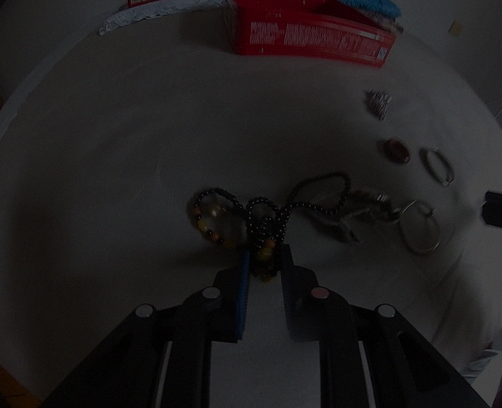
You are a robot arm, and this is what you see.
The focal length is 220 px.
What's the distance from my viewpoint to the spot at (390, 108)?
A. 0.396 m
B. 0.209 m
B
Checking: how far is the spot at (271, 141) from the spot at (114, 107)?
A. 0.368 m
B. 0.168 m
B
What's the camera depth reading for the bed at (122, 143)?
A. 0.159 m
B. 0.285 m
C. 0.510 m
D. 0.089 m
A
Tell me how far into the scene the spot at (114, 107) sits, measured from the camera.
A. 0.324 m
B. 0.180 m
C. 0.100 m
B
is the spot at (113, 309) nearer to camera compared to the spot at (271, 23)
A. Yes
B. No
A
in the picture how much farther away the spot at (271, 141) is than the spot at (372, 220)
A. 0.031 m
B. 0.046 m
A
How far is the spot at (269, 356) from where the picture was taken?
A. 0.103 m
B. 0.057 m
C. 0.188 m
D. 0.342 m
A
